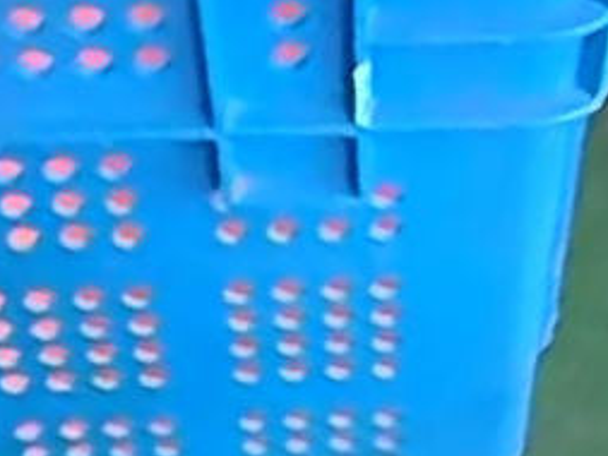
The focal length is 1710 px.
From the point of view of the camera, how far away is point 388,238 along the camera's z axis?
498mm

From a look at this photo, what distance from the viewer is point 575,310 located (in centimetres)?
67.0

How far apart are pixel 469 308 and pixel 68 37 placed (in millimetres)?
168

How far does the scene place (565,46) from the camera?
428 mm

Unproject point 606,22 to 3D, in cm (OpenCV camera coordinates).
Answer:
(7.6, -5.2, 42.7)

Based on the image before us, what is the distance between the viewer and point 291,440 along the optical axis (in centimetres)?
58.9

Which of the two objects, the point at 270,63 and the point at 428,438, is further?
the point at 428,438

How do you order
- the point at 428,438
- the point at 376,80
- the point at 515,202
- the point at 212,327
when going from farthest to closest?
the point at 428,438 → the point at 212,327 → the point at 515,202 → the point at 376,80

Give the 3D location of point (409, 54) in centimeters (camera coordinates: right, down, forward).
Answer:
(2.6, -4.4, 42.7)

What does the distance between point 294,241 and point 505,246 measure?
0.063m

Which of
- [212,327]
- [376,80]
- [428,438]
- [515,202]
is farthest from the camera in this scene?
[428,438]

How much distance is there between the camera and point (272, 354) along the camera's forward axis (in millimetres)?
546

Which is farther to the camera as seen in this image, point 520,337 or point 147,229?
point 520,337

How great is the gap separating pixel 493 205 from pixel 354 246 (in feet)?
0.143

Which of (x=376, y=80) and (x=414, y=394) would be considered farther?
(x=414, y=394)

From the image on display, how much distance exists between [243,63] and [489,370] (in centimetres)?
17.3

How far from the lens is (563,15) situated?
1.373ft

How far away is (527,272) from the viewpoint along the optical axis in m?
0.521

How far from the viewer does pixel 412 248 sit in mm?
502

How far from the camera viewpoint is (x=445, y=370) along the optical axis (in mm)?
562

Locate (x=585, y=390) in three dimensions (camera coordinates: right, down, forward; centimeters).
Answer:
(10.7, 6.2, 65.0)

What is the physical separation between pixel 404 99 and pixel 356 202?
49mm

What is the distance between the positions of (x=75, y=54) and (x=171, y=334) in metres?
0.128
